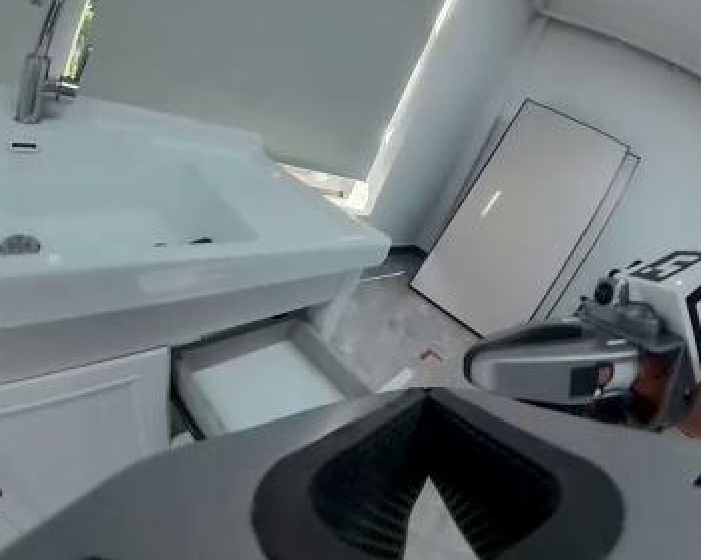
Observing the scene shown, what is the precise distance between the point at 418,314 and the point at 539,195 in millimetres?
1310

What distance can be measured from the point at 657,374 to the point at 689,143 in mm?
3120

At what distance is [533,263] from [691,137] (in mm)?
1926

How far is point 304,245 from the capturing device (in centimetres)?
40.0

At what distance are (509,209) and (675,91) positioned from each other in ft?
6.674

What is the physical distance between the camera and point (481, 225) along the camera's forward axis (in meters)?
2.181

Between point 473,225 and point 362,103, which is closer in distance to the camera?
point 362,103

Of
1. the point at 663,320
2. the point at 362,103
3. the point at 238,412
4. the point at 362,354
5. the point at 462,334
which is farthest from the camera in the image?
the point at 462,334

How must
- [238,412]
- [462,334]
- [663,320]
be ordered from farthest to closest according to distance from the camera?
[462,334]
[238,412]
[663,320]

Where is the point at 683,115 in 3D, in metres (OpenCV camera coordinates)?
(2.784, -1.384, 1.344)

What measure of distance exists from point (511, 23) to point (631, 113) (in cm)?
140.6

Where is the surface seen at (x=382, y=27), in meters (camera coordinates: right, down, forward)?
(0.118, -1.559, 1.503)

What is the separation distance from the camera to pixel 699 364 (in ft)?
0.337

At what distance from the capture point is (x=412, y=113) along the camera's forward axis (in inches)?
77.04

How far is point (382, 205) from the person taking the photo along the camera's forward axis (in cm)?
238.2

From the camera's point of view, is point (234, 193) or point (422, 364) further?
point (422, 364)

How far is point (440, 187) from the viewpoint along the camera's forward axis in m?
2.840

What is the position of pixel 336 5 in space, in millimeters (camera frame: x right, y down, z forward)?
(-160, -1445, 1263)

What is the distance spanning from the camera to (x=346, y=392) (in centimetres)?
57.6

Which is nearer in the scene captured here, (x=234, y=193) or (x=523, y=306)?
(x=234, y=193)

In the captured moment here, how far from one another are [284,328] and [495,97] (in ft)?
9.880

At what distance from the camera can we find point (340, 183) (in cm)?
234.9

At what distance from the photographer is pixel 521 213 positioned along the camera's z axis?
201.6 cm
